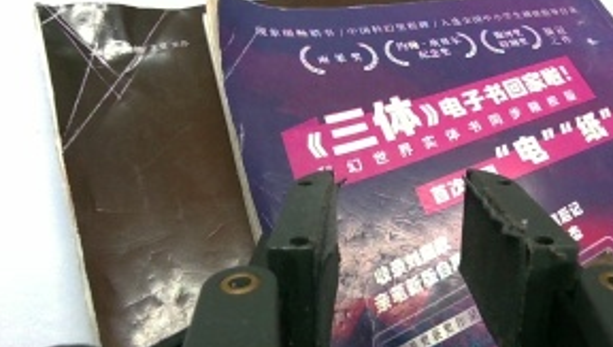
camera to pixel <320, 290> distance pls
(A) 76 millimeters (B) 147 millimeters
A
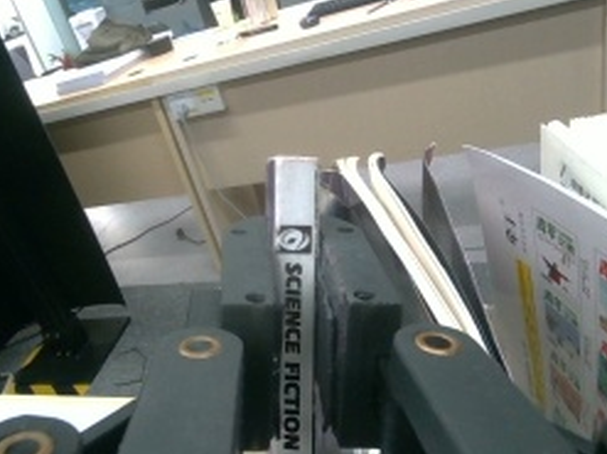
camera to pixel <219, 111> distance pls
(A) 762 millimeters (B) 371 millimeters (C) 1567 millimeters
C
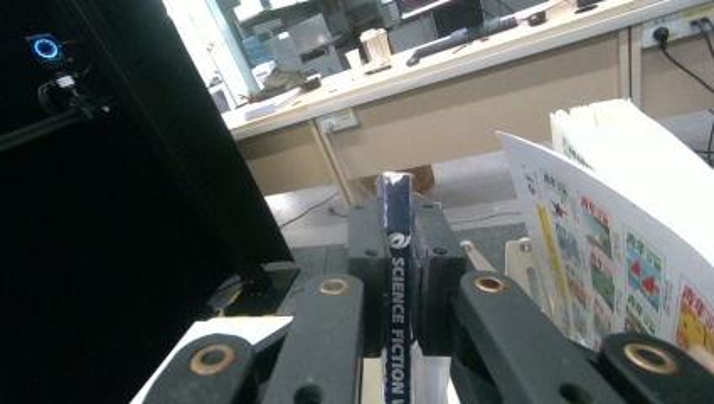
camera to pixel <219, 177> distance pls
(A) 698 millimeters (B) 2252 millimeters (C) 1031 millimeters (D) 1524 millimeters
D
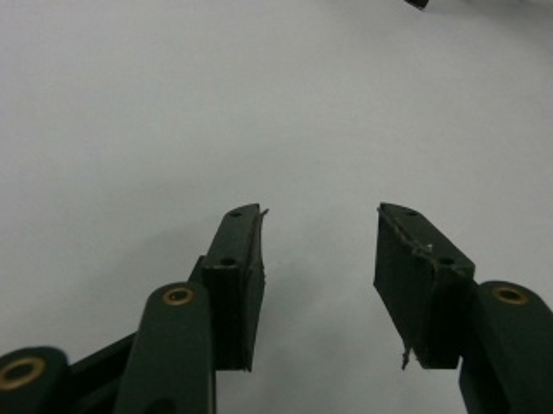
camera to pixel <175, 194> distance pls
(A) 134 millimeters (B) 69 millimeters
A
